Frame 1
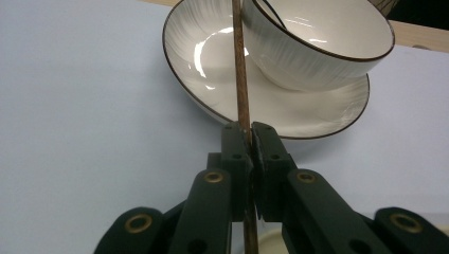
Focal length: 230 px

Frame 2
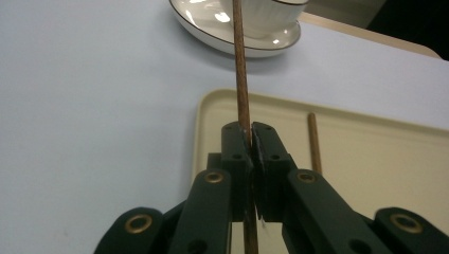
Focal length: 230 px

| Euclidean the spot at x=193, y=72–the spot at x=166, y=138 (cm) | 9.1 |
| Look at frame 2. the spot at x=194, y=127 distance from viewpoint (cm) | 20.3 |
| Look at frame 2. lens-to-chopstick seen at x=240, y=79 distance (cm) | 12.7 |
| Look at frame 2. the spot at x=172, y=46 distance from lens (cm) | 26.5 |
